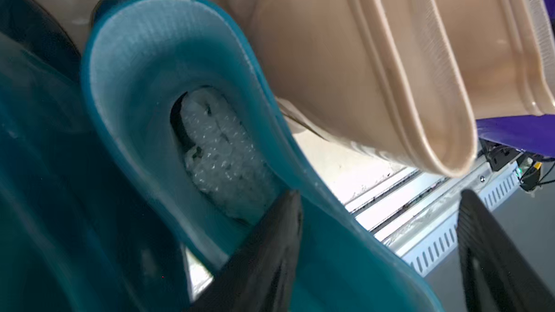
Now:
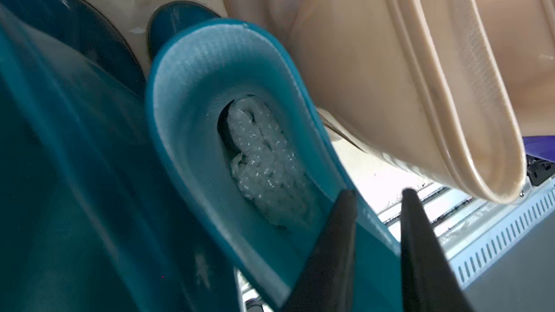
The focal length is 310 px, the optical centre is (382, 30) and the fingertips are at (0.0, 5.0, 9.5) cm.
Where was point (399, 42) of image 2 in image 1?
[356, 24]
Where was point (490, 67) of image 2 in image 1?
[444, 48]
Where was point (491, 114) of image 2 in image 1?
[445, 94]
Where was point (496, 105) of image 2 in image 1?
[449, 85]
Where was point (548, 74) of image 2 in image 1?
[501, 58]
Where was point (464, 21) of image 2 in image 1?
[420, 5]
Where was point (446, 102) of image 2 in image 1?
[400, 82]
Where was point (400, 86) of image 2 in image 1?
[357, 69]
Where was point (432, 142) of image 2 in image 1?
[388, 122]
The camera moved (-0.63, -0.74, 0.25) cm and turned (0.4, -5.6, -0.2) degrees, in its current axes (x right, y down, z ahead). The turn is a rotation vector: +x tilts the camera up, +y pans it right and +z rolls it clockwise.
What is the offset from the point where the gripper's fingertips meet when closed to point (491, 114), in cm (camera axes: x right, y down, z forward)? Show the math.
In image 1: (445, 94)
Lens distortion: small
Without the rotation = (445, 94) rotated by (-0.4, 5.6, 0.2) degrees = (477, 98)
Shift in y = 98 - 114 = -16 px
Pixels from centre = 98 - 30 = 68 px
Depth = (focal length · move down - pixels from centre · move ahead) / shift = (310 · (-0.74) - 68 · 0.25) / (-16) = (-229.4 - 17) / (-16) = -246.4 / (-16) = 15.4 cm
Right of the camera ≈ 5.5 cm
Down from the camera ≈ 3.9 cm
From the fingertips = (right, down, depth) - fingertips = (5.5, 3.9, 15.4) - (0.0, 5.0, 9.5) = (5.5, -1.1, 5.9) cm
Between the fingers? no
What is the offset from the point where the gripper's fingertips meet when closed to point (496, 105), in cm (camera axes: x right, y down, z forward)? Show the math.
In image 1: (449, 85)
Lens distortion: small
Without the rotation = (449, 85) rotated by (-0.4, 5.6, 0.2) degrees = (481, 89)
Shift in y = 89 - 105 = -16 px
Pixels from centre = 89 - 30 = 59 px
Depth = (focal length · move down - pixels from centre · move ahead) / shift = (310 · (-0.74) - 59 · 0.25) / (-16) = (-229.4 - 14.75) / (-16) = -244.15 / (-16) = 15.3 cm
Right of the camera ≈ 5.6 cm
Down from the camera ≈ 3.5 cm
From the fingertips = (right, down, depth) - fingertips = (5.6, 3.5, 15.3) - (0.0, 5.0, 9.5) = (5.6, -1.5, 5.8) cm
Between the fingers? no
